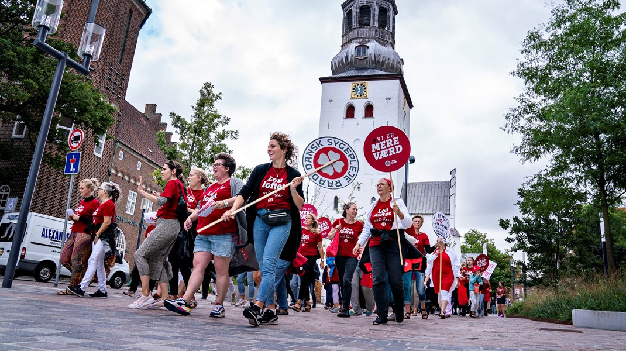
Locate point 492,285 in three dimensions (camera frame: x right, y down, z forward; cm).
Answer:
(2738, 1675, 7500)

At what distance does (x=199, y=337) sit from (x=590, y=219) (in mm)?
36416

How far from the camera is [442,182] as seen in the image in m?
67.9

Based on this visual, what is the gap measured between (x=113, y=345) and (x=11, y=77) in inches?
899

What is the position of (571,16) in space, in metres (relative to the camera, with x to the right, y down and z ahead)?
(9.87, -6.09, 18.77)

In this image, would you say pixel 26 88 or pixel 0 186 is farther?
pixel 0 186

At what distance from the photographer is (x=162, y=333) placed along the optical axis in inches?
141

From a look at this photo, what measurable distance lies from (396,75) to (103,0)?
118ft

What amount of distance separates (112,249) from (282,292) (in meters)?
2.92

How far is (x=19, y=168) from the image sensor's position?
26250 mm

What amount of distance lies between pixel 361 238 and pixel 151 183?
39.8m

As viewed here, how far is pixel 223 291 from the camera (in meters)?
5.91

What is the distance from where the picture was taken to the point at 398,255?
7.16 metres

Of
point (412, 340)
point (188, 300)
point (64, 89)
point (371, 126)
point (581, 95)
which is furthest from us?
point (371, 126)

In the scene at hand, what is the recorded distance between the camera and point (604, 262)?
15578 mm

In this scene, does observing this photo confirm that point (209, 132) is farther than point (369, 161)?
Yes

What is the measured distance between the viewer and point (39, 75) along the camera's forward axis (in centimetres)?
2178

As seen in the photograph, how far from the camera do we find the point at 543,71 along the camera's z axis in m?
19.2

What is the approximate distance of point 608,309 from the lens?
31.0 feet

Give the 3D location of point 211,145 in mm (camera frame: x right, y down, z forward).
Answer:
(-4636, -1376, 22438)

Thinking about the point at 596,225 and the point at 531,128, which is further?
the point at 596,225

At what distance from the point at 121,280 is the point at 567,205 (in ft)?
53.3

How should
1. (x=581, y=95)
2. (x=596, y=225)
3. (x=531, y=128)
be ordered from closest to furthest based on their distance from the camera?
(x=581, y=95)
(x=531, y=128)
(x=596, y=225)
